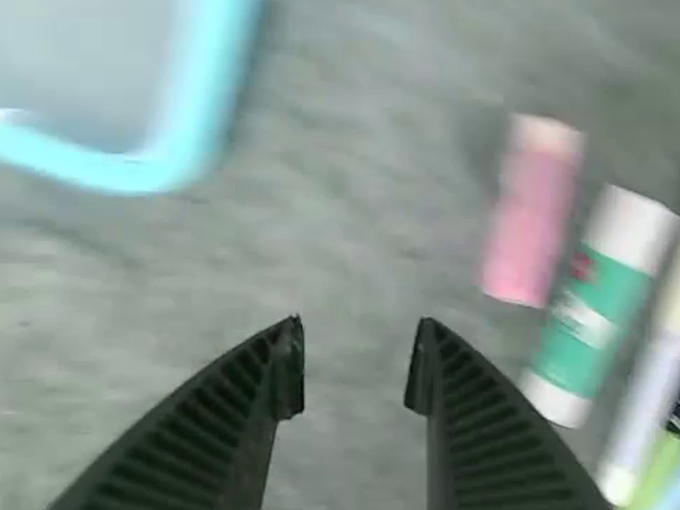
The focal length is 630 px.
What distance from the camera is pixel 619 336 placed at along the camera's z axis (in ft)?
0.756

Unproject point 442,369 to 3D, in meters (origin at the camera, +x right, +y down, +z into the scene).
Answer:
(0.019, 0.021, 0.114)

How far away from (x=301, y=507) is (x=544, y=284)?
0.406 ft

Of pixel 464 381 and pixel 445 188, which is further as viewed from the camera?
pixel 445 188

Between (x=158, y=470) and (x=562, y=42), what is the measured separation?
7.15 inches

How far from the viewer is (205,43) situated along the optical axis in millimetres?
200

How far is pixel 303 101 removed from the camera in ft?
0.675

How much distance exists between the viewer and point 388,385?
23.2 cm

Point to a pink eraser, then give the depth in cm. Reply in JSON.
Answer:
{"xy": [531, 208], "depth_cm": 20.1}

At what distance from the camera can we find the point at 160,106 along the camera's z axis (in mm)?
204

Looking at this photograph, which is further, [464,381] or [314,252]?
[314,252]

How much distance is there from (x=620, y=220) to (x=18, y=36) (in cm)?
20.2

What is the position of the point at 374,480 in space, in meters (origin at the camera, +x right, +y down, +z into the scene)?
(0.013, 0.086, 0.241)

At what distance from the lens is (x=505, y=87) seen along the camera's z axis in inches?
8.16

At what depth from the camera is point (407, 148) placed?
0.211m

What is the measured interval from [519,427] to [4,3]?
193 mm

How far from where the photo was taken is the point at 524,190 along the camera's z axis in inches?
7.90

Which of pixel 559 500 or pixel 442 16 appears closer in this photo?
pixel 559 500

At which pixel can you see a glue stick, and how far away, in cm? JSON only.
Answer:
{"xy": [598, 304], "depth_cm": 20.9}
